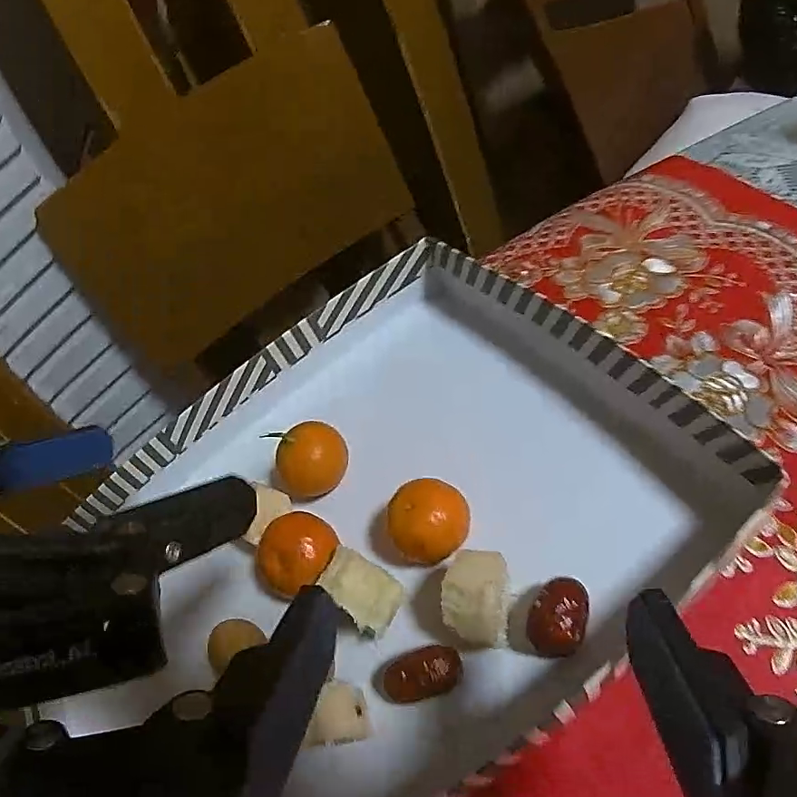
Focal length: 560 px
> Because of the tray at (586, 466), which side of the frame is the risky lane, right or left?
a) left b) right
b
> Suppose a robot drags the tray at (586, 466) a little to the left. Relative to the image, is that toward the centre or away from the centre?
a) toward the centre b) away from the centre
a
